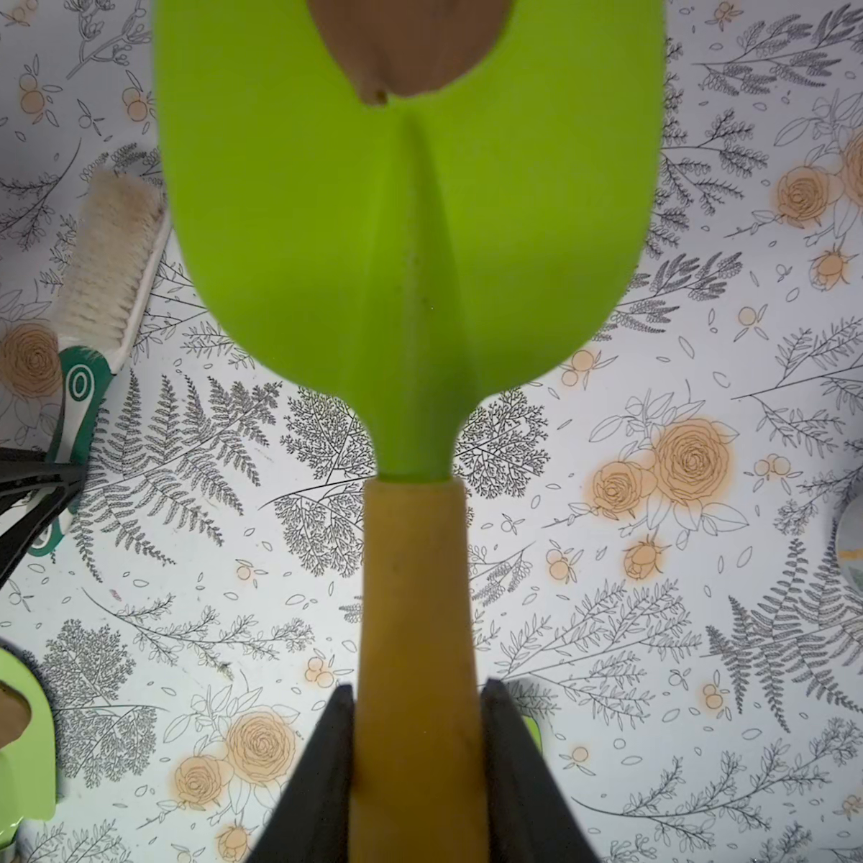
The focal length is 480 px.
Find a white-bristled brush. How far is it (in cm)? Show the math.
Position in the image: (126, 220)
Opposite edges: (55, 307), (136, 332)
Apparent size = √((136 − 55)² + (332 − 307)²) = 85 px
Real size ≈ 4.3 cm
Distance = focal length × real size ÷ apparent size = 480 × 4.3 ÷ 85 = 24.3 cm
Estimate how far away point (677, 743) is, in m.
0.27
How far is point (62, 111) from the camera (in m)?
0.26
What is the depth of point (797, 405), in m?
0.26
